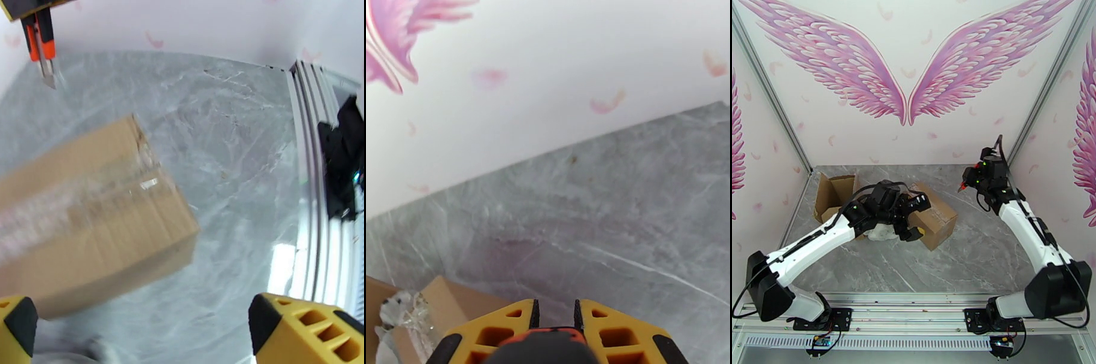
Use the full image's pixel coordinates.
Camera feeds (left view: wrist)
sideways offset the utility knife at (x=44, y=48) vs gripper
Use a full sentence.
The horizontal offset in the image from the tool tip to the utility knife at (x=44, y=48) is 0.10 m left.
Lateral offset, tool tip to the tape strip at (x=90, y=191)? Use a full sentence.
The lateral offset of the tape strip at (x=90, y=191) from the gripper fingertips is 0.05 m left.
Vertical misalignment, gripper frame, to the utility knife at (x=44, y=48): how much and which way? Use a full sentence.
In the tool frame, the up-or-down offset from the tool line to the utility knife at (x=44, y=48) is 0.11 m up.
